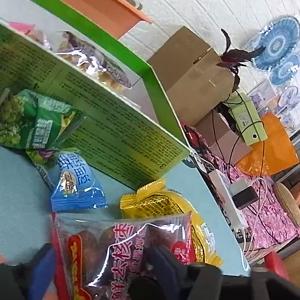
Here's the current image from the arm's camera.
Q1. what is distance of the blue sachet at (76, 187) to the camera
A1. 0.181 meters

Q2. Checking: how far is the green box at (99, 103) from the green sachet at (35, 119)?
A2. 0.052 meters

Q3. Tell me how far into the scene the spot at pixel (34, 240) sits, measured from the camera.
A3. 0.151 meters

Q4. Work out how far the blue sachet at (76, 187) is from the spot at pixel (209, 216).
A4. 0.250 meters

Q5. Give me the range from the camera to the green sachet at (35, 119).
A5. 0.175 meters

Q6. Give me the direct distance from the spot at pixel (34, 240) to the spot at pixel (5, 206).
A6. 0.027 meters

